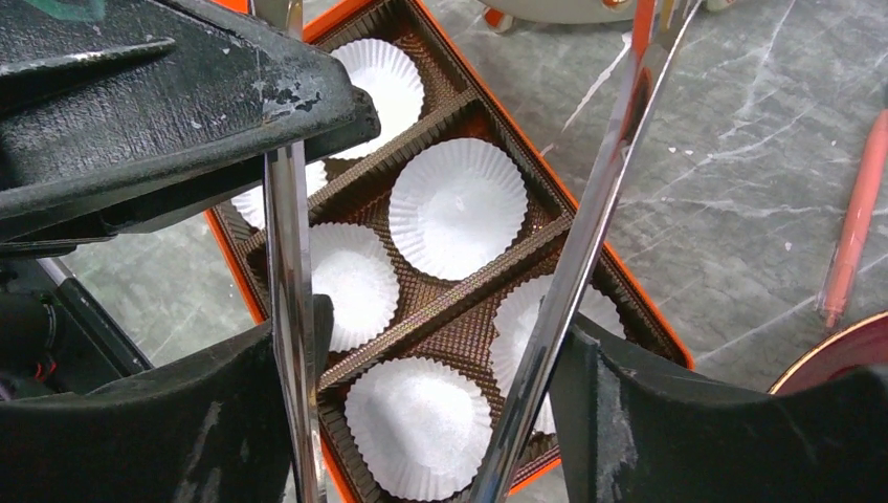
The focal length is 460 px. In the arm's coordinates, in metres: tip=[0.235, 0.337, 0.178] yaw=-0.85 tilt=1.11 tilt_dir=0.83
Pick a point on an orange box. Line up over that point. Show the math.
Orange box: pixel (239, 238)
Spot straight below the gripper: (494, 330)
Offset right in the picture: about -0.167 m
Offset up in the picture: about 0.060 m
Picture right, in the arm's axes = (cos(yaw), sin(yaw)) = (cos(-0.85), sin(-0.85)) = (0.660, -0.751)
Picture up, in the arm's axes = (-sin(yaw), cos(yaw)) = (0.751, 0.660)
Move = offset right * picture right + offset up * picture up = -0.167 * (0.660, -0.751) + 0.060 * (0.751, 0.660) = (-0.065, 0.165) m
Goal = tip + move = (0.235, 0.337) + (-0.065, 0.165) = (0.170, 0.502) m
Distance to move = sqrt((-0.065)^2 + 0.165^2) = 0.177 m
Already lined up (within 0.02 m)? 0.177 >= 0.02, so no
